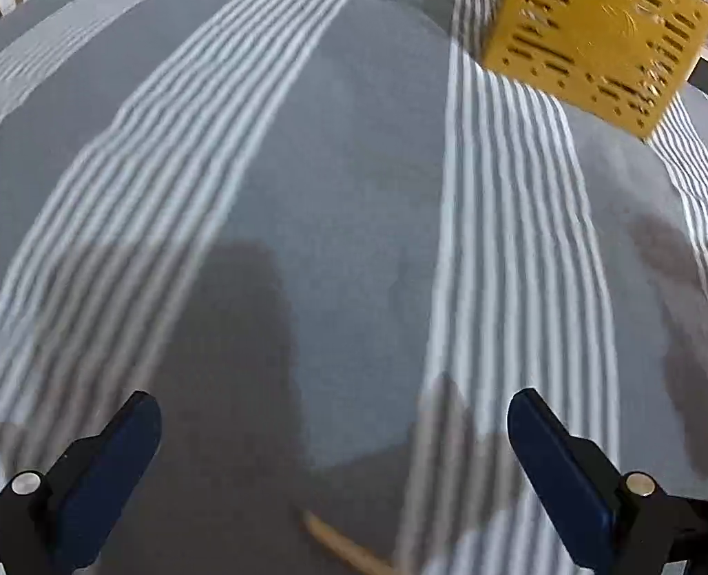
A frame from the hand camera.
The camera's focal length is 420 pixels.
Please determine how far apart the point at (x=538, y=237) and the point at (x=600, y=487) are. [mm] Around 138mm, point to point.
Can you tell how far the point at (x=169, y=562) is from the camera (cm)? Estimated at 10.0cm.
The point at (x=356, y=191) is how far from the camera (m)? 0.185m or so.
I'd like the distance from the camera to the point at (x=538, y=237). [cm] It's about 18.6cm away.
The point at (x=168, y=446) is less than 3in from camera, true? No
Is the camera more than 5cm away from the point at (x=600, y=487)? Yes
